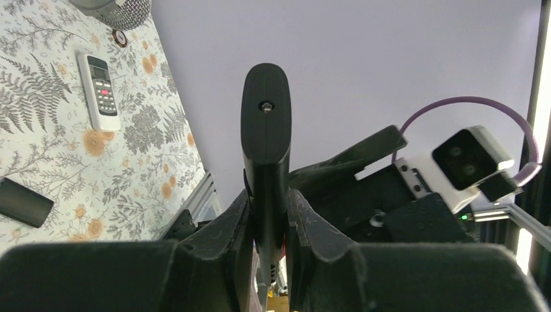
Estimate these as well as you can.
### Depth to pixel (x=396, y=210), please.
9.1 inches

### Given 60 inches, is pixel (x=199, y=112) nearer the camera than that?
Yes

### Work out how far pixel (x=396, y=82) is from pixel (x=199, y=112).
22.6 inches

